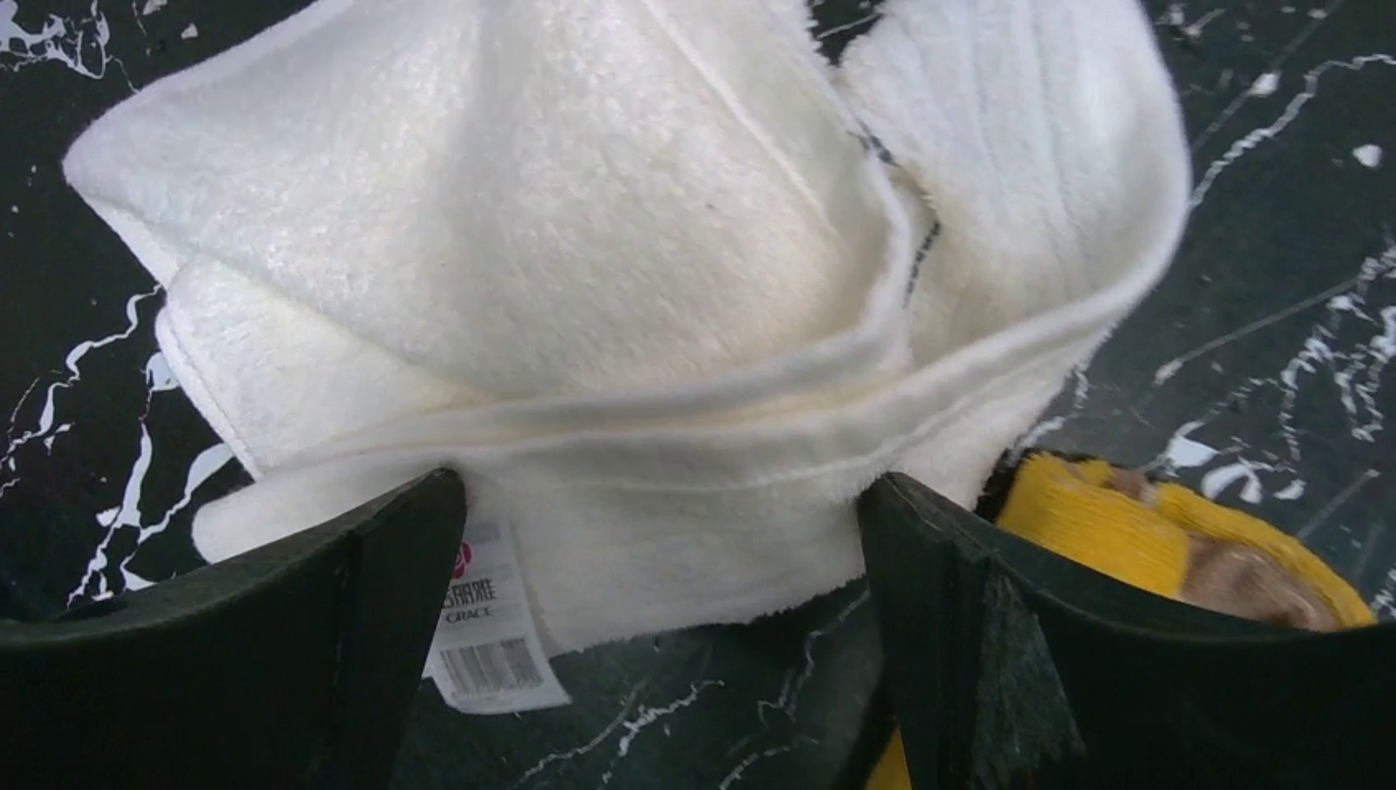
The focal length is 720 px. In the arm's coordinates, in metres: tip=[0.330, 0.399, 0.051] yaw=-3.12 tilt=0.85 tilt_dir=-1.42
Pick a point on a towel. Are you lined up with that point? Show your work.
Towel: pixel (628, 264)
Going straight down, the gripper lands at: (659, 484)
Gap right in the image ≈ -0.005 m
Gap up in the image ≈ 0.045 m
Image right, in the arm's axes = (cos(yaw), sin(yaw)) = (cos(-3.12), sin(-3.12)) = (-1.000, -0.022)
Image up, in the arm's axes = (-sin(yaw), cos(yaw)) = (0.022, -1.000)
Move = gap right * image right + gap up * image up = -0.005 * (-1.000, -0.022) + 0.045 * (0.022, -1.000) = (0.006, -0.045) m
New position = tip + move = (0.330, 0.399) + (0.006, -0.045) = (0.336, 0.354) m
Distance to move = sqrt(0.006^2 + (-0.045)^2) = 0.045 m
Lined up (within 0.02 m)? 0.045 >= 0.02, so no
